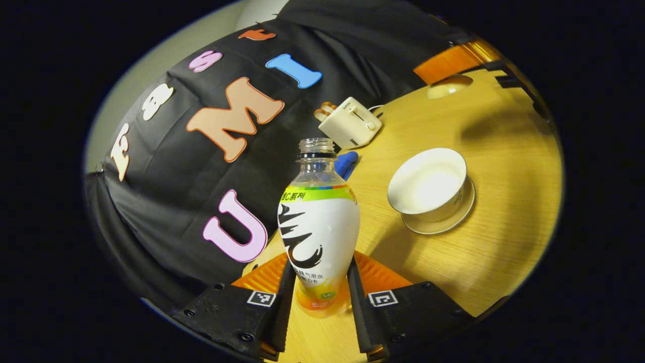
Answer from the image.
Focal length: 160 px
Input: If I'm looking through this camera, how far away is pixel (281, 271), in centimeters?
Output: 9.7 centimeters
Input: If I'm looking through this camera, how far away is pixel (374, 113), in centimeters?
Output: 71.7 centimeters
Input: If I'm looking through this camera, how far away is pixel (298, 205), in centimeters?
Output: 9.1 centimeters
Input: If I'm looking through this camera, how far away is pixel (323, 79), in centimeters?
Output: 62.7 centimeters
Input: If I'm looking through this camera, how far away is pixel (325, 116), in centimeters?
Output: 50.0 centimeters
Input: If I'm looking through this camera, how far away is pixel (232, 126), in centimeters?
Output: 52.3 centimeters
